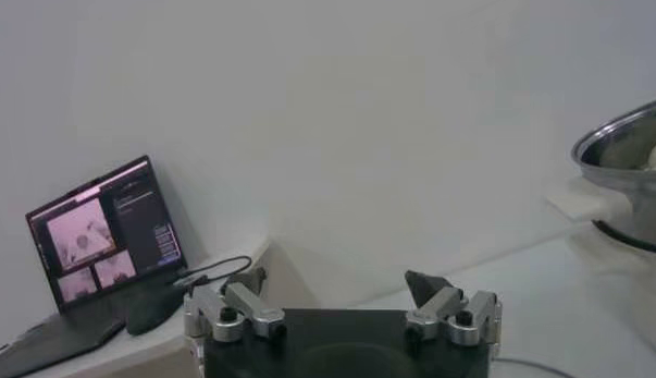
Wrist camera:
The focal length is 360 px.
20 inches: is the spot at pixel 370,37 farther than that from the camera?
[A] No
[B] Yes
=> B
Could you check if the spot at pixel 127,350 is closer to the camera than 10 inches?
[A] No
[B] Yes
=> A
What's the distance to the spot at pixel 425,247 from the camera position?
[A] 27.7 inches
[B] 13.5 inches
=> A
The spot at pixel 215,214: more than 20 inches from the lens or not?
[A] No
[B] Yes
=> B
